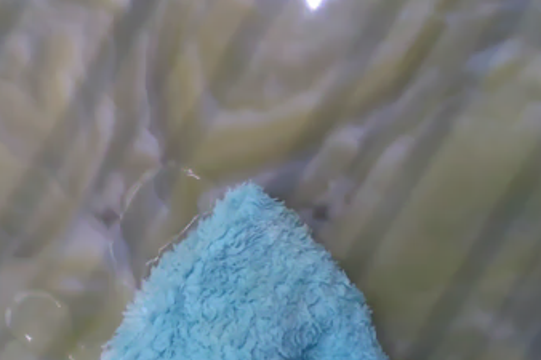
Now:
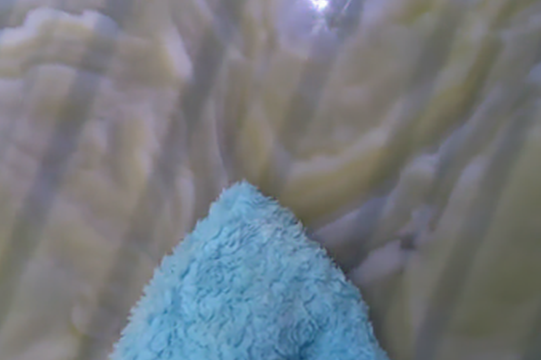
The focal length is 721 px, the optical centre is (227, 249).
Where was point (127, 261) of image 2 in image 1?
[33, 183]
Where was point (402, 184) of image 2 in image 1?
[324, 152]
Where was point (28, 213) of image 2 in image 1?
out of view
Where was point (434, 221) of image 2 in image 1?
[350, 194]
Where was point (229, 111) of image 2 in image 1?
[162, 47]
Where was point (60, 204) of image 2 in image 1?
out of view
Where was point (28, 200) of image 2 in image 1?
out of view
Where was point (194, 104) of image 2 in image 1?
[127, 34]
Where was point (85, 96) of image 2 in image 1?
[16, 6]
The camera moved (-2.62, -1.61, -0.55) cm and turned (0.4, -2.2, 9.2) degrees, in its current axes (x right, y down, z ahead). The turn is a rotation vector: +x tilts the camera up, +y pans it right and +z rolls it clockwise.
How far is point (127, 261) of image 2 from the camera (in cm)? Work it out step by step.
In image 1: (33, 183)
Lens distortion: small
With the camera's turn undone = (33, 183) rotated by (-0.4, 2.2, -9.2) degrees = (55, 218)
Parallax in x = 55 - 127 = -72 px
Pixels from centre = 55 - 227 = -172 px
Depth = (focal length · move right - pixels from centre · move ahead) / parallax = (721 · (-2.62) - (-172) · (-0.55)) / (-72) = (-1889.02 - 94.6) / (-72) = -1983.62 / (-72) = 27.6 cm
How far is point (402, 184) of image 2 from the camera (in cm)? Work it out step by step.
In image 1: (324, 152)
Lens distortion: small
With the camera's turn undone = (324, 152) rotated by (-0.4, 2.2, -9.2) degrees = (336, 140)
Parallax in x = 336 - 402 = -66 px
Pixels from centre = 336 - 227 = 109 px
Depth = (focal length · move right - pixels from centre · move ahead) / parallax = (721 · (-2.62) - 109 · (-0.55)) / (-66) = (-1889.02 - (-59.95)) / (-66) = -1829.07 / (-66) = 27.7 cm
